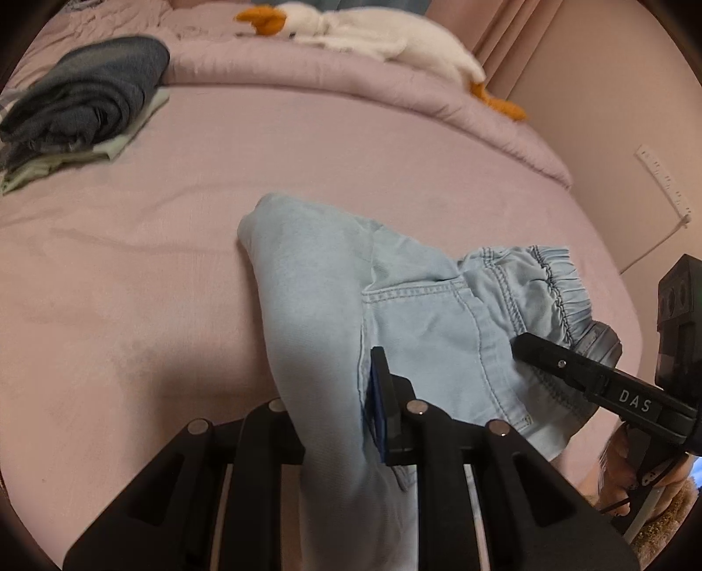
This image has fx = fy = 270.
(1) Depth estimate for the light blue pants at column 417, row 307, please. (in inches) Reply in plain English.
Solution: The range from the camera to the light blue pants at column 417, row 307 is 6.4 inches.
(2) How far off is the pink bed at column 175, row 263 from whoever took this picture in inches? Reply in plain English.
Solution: The range from the camera to the pink bed at column 175, row 263 is 6.1 inches.
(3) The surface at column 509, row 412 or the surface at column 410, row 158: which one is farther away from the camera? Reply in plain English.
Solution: Of the surface at column 509, row 412 and the surface at column 410, row 158, the one with the larger depth is the surface at column 410, row 158.
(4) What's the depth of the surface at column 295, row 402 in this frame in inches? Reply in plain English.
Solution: The distance between the lens and the surface at column 295, row 402 is 3.3 inches.
